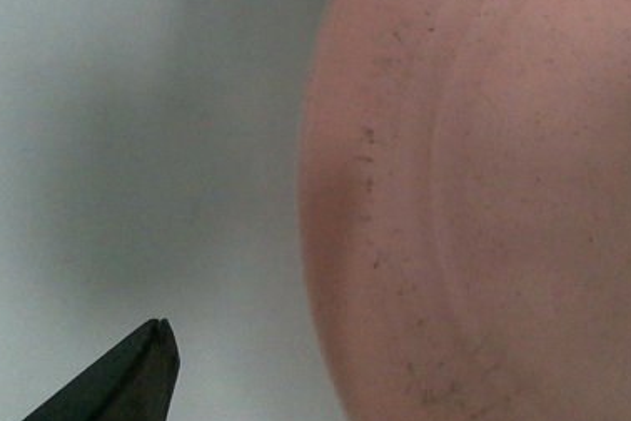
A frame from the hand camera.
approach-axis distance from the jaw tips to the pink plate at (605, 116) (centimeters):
7.0
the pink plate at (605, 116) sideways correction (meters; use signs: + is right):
0.047
